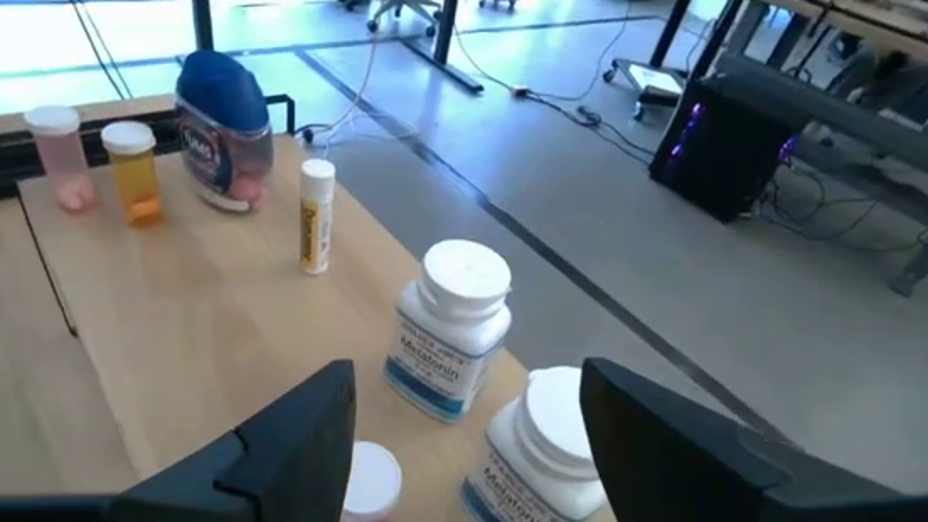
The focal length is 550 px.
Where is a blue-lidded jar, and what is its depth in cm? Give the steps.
Pixel: (224, 128)
Endpoints: (214, 50), (235, 209)
Span in the image = √((235 − 214)² + (209 − 50)²) = 160 px
True span ≈ 9.7 cm
Distance = focal length × true span ÷ span in the image = 550 × 9.7 ÷ 160 = 33.3 cm
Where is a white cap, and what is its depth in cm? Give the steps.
Pixel: (374, 482)
Endpoints: (368, 520), (381, 447)
Span in the image = √((381 − 368)² + (520 − 447)²) = 74 px
True span ≈ 2.4 cm
Distance = focal length × true span ÷ span in the image = 550 × 2.4 ÷ 74 = 17.8 cm
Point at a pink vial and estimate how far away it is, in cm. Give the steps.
Pixel: (53, 120)
Endpoints: (47, 106), (87, 209)
Span in the image = √((87 − 47)² + (209 − 106)²) = 110 px
True span ≈ 6.4 cm
Distance = focal length × true span ÷ span in the image = 550 × 6.4 ÷ 110 = 32.0 cm
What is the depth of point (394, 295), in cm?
33.6
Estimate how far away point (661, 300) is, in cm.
198.0
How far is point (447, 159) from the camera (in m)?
2.471
